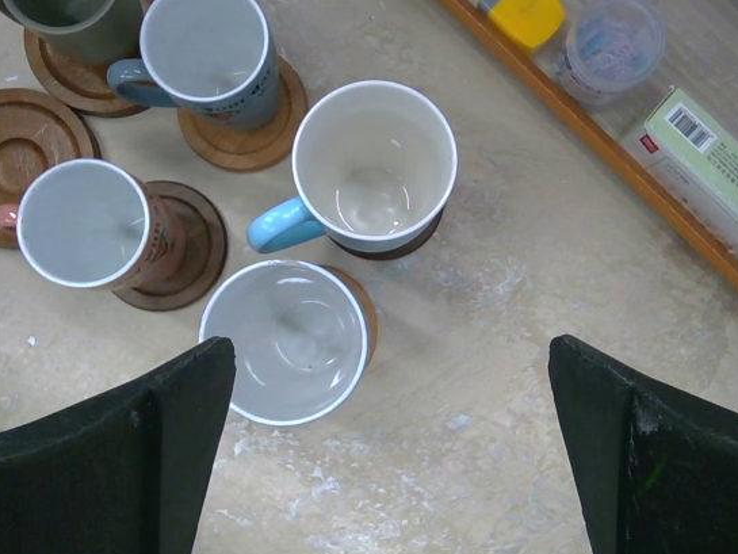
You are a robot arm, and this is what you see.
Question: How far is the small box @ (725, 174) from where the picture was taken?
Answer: 31.7 centimeters

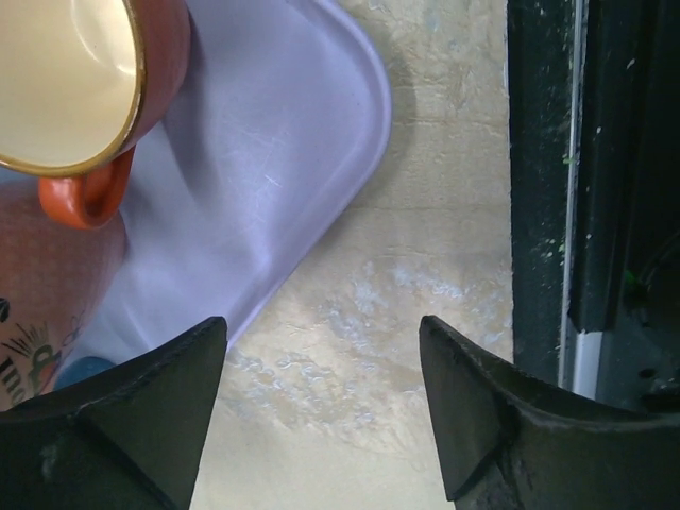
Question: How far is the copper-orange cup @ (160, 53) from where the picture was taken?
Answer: 9.4 centimeters

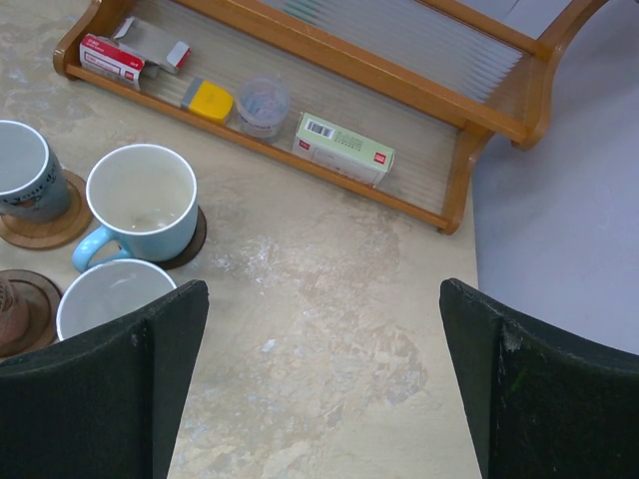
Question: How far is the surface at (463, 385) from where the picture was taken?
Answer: 12.5 centimeters

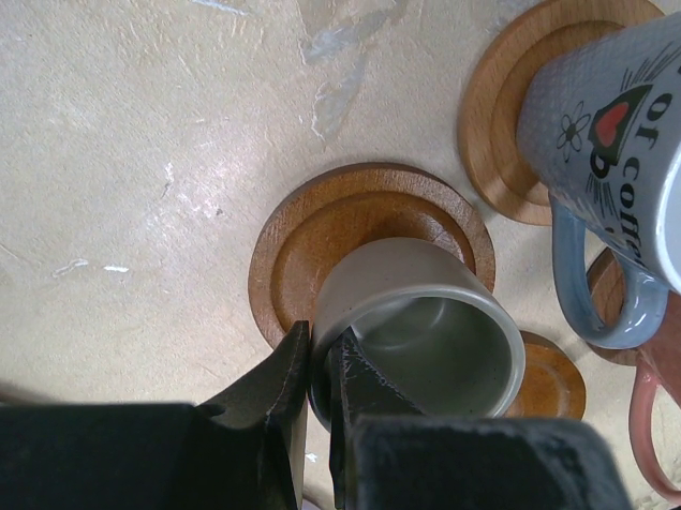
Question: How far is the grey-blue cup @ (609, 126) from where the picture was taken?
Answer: 9.6 centimeters

